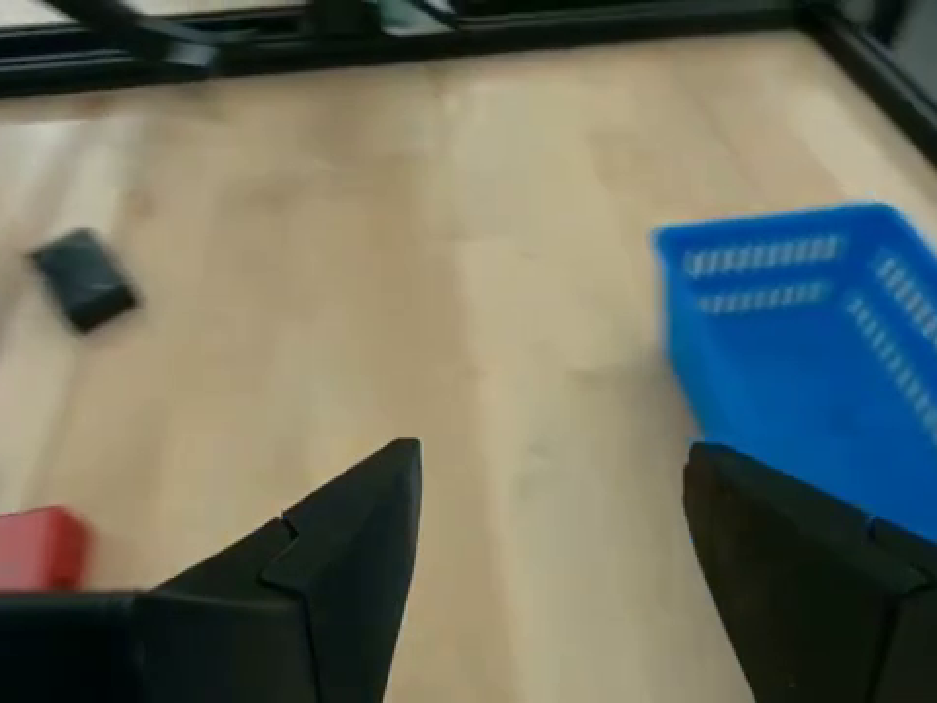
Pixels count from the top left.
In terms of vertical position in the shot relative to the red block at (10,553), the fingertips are further up.
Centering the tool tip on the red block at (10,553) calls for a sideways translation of 7.1 inches left.
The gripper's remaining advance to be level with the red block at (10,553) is 3.5 inches.
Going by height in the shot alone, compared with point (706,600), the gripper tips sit higher.
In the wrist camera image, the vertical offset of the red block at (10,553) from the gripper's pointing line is 3.5 inches down.
